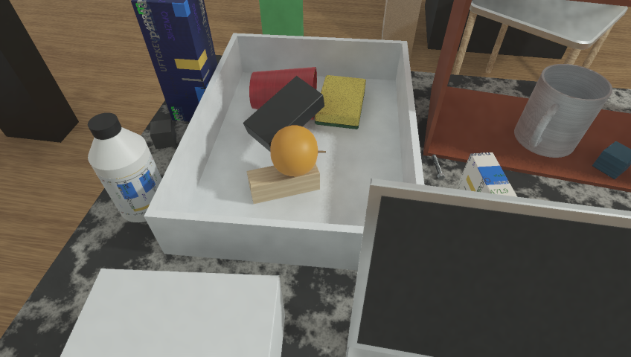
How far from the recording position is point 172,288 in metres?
0.345

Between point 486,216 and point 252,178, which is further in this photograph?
point 252,178

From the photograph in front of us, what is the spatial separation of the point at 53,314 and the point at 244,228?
226mm

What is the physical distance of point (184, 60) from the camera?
55.2cm

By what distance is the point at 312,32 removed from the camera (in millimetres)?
2257

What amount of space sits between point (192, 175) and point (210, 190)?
33mm

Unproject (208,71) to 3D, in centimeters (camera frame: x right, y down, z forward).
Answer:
(-16.1, -16.2, 59.1)

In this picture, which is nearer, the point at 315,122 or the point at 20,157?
the point at 315,122

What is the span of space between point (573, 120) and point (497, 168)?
166mm

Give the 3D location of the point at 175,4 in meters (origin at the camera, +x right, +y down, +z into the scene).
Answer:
(-0.176, -0.219, 0.492)

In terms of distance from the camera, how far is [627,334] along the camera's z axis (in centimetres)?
31.2

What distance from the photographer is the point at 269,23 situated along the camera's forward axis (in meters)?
2.069

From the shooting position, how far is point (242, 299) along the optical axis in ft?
1.111

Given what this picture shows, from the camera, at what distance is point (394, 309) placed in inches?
13.50

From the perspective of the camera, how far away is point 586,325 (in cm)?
31.4

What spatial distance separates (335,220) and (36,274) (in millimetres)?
1172

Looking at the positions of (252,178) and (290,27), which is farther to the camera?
(290,27)

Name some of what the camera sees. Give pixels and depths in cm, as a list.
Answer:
- cube [163,134]: 57.7 cm
- block [280,184]: 50.4 cm
- sponge [341,102]: 62.7 cm
